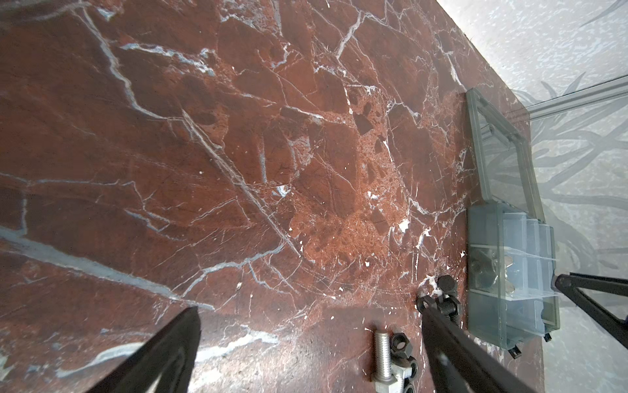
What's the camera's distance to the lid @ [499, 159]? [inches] 18.9
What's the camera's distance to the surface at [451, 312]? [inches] 11.8
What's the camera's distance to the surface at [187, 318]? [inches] 3.4
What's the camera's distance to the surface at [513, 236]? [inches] 14.0
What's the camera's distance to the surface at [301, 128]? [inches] 8.3
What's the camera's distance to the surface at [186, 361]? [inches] 3.3
